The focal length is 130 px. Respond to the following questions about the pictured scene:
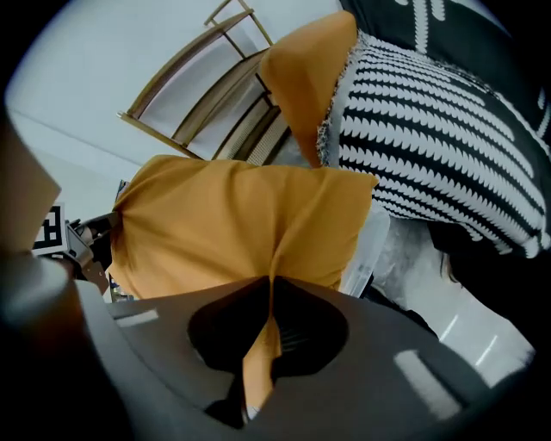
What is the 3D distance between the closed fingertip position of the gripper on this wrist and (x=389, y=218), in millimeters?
266

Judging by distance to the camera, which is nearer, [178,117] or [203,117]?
[203,117]

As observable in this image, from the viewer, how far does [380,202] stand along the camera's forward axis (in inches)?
13.77

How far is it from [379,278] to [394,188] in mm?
361

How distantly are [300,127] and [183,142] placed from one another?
392 millimetres

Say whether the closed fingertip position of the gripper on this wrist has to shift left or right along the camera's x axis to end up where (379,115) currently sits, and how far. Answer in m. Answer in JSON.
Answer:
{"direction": "right", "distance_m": 0.216}

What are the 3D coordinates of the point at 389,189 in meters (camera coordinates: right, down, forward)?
(0.299, -0.074, 0.275)

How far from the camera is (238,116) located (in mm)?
698

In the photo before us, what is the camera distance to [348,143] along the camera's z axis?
9.52 inches

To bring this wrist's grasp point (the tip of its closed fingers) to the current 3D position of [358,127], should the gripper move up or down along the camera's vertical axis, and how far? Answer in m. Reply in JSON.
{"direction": "up", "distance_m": 0.239}

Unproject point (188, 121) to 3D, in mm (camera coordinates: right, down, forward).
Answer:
(-421, -471, 477)

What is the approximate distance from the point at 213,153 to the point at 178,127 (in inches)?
10.25

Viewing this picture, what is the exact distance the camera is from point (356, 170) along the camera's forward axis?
29.0cm

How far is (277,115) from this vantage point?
58.1 centimetres

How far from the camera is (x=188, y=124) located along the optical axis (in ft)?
1.51

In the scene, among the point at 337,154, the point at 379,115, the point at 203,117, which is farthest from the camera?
the point at 203,117

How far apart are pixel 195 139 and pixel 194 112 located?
154 millimetres

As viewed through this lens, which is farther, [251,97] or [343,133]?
[251,97]

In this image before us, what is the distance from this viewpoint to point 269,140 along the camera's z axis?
2.079 ft

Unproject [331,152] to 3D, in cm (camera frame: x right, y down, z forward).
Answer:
(13.8, -16.2, 28.7)

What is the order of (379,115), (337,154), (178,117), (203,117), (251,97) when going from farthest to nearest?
1. (251,97)
2. (178,117)
3. (203,117)
4. (337,154)
5. (379,115)

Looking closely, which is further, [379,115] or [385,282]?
[385,282]

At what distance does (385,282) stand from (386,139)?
0.50 m

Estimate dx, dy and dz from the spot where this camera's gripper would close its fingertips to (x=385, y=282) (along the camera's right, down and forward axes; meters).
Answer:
(0.434, 0.201, 0.282)

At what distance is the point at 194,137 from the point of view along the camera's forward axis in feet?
1.22

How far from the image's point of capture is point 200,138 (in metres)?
0.61

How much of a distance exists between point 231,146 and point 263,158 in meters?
0.29
